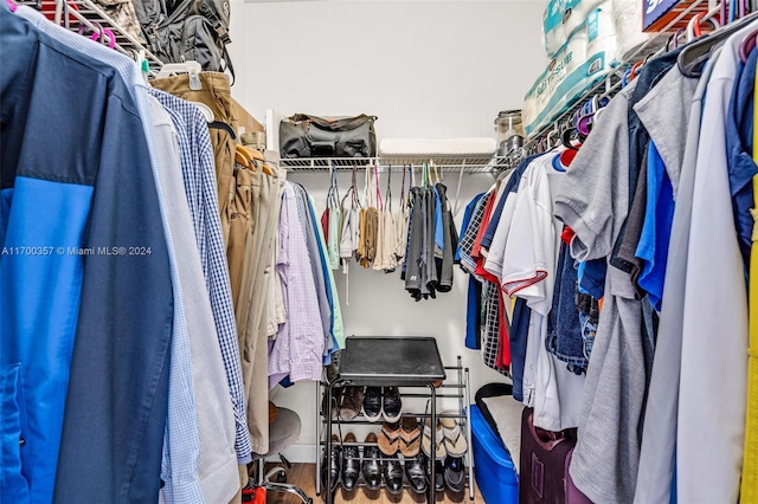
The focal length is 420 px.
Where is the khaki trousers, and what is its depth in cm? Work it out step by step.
Location: (258, 303)
Edges: (254, 450), (261, 170)
Size in pixels = sqrt((261 - 254)^2 + (450 - 170)^2) = 280 px
True size: about 102.0 cm
Distance from the camera = focal length * true size / size in pixels = 420 * 102.0 / 280 = 153.0 cm
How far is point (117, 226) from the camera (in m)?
0.895
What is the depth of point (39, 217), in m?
0.820
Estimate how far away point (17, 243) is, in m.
0.801
